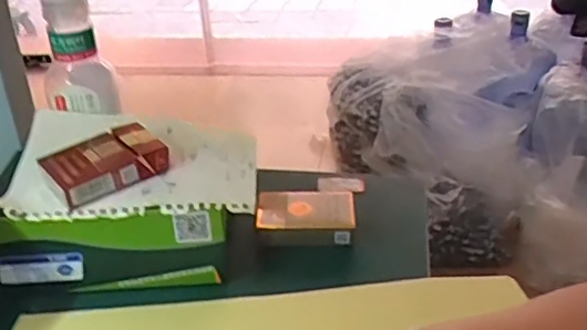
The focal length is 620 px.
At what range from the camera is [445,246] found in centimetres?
151.5

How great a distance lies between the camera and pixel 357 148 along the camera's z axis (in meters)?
1.696

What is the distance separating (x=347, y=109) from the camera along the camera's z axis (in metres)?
1.673

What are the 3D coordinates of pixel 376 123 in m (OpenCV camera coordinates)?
(0.209, -0.105, 1.577)

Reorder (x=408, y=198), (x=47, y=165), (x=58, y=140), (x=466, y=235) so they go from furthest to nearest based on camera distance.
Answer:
(x=466, y=235) > (x=408, y=198) > (x=58, y=140) > (x=47, y=165)

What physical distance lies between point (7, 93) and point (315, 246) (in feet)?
1.071

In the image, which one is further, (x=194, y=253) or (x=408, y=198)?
(x=408, y=198)

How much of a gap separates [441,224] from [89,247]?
1.155 m

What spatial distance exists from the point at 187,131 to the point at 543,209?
109.5 centimetres

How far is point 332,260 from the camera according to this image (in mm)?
589

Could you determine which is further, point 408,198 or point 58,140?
point 408,198

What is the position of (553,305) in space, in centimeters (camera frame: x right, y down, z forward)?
(12.4, 6.7, 29.7)

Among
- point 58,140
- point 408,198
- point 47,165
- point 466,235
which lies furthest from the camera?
point 466,235

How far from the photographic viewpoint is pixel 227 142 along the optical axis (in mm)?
551

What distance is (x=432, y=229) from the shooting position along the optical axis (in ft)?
4.968

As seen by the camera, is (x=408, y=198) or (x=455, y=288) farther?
(x=408, y=198)

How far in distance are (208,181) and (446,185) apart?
1.117 m

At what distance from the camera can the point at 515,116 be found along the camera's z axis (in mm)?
1677

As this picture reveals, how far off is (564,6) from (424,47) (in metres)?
0.438

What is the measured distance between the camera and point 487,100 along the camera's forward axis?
1648 millimetres

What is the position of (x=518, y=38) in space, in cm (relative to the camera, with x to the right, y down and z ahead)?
(59.9, -33.7, 165.4)

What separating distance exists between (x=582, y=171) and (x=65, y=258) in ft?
4.079

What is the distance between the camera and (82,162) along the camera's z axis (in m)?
0.492
